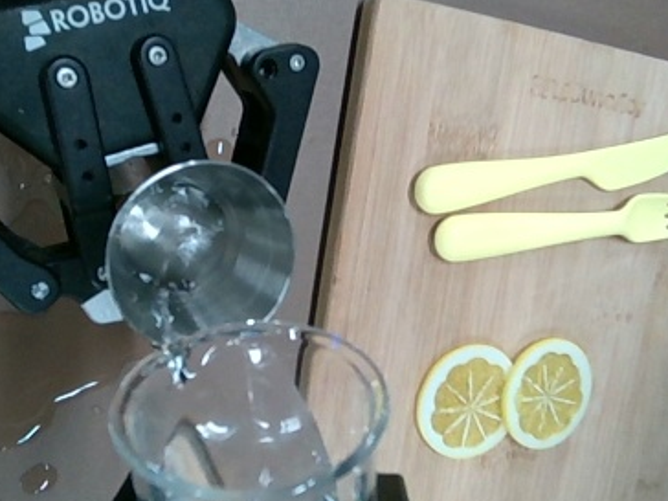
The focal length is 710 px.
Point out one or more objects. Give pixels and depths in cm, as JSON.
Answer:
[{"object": "small puddle", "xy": [0, 378], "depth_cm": 29.2}]

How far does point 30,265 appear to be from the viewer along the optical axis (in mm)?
186

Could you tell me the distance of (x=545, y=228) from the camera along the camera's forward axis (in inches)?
13.40

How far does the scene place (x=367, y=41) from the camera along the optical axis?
11.99 inches

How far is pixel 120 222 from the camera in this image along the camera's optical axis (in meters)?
0.158

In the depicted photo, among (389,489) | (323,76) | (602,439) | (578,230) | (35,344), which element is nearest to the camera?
(389,489)

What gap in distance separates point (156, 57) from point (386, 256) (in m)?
0.170

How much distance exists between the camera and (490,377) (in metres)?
0.351

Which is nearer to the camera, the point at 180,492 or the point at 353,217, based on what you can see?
the point at 180,492

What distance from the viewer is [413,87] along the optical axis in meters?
0.313

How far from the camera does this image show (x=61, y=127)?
0.562ft

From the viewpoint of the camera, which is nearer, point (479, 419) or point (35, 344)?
point (35, 344)

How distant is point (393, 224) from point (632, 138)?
0.444ft

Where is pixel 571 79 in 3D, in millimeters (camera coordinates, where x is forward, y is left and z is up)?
(340, -113, 81)

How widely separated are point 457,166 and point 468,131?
0.060 feet

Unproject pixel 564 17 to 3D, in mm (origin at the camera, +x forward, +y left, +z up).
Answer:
(352, -113, 115)

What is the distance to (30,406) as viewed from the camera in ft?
0.977
